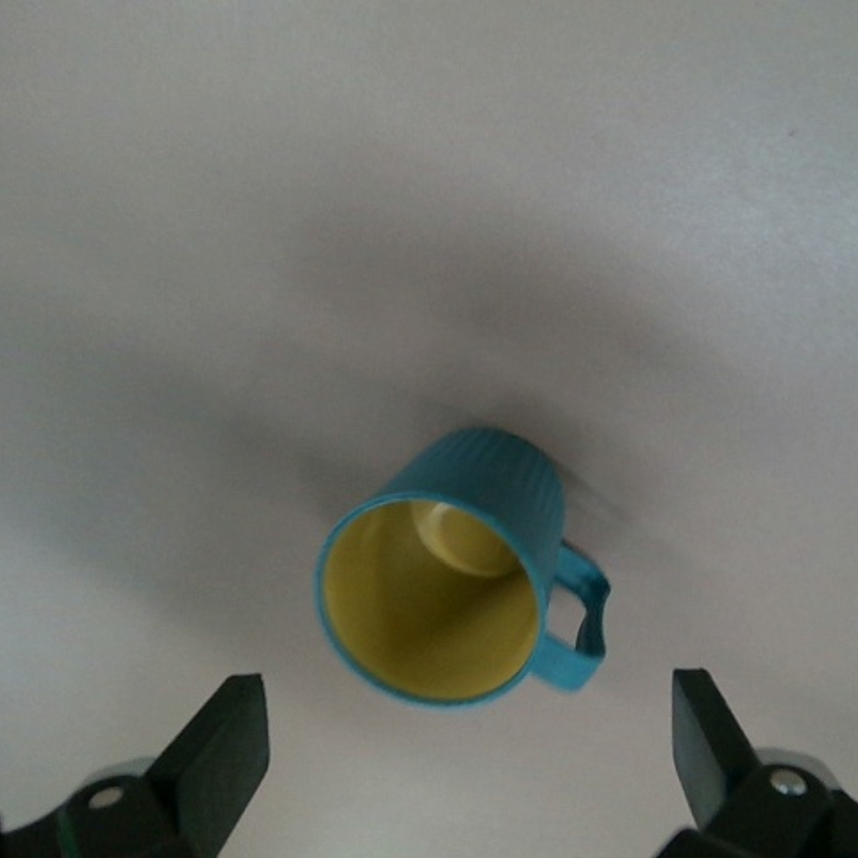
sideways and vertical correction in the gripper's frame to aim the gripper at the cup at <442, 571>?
It's 22 mm left and 23 mm down in the gripper's frame.
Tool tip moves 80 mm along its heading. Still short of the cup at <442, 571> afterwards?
Yes
